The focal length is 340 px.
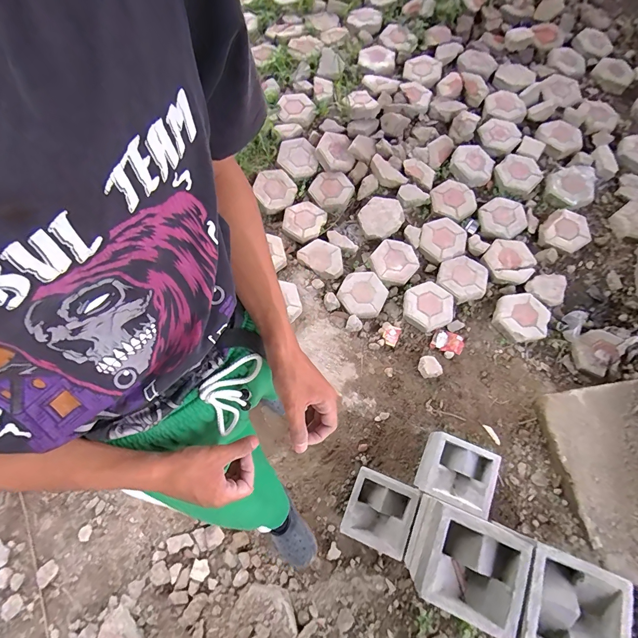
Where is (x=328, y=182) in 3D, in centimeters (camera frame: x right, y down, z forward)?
(4.5, -64.0, 161.7)

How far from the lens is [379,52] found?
1.785m

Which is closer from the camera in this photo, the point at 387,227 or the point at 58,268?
the point at 58,268

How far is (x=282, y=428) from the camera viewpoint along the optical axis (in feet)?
4.429

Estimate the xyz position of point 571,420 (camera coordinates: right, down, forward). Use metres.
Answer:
(0.898, 0.361, 1.223)

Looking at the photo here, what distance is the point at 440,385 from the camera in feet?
4.474

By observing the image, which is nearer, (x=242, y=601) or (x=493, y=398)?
(x=242, y=601)

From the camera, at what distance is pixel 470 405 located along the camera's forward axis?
1341mm

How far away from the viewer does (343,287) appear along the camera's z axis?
1.472 meters

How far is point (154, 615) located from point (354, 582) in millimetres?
669

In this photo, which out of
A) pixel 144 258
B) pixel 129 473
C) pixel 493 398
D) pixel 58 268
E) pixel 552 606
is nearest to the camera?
pixel 58 268

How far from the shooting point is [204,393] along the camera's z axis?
0.406 metres

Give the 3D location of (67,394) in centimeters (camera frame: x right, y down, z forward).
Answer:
(-21.3, 6.4, 29.2)

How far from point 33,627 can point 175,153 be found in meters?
1.668

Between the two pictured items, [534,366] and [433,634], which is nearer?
[433,634]

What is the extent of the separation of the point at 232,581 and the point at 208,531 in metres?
0.176

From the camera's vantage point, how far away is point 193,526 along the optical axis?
122.9 cm

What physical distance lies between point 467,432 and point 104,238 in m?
1.386

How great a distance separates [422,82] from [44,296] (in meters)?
2.017

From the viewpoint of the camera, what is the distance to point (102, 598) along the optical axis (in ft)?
3.790

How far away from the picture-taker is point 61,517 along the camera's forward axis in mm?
1250

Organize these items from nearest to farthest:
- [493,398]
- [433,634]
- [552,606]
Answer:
[552,606] < [433,634] < [493,398]

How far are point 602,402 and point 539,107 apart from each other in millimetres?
1454
